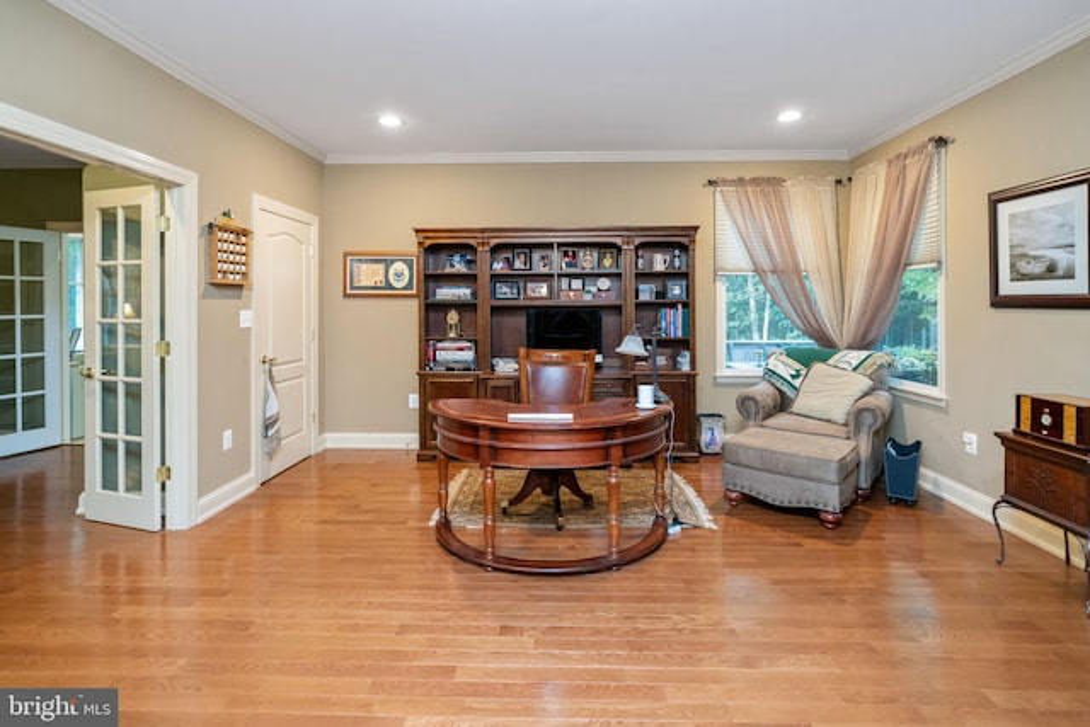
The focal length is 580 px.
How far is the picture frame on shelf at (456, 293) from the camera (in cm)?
508.2
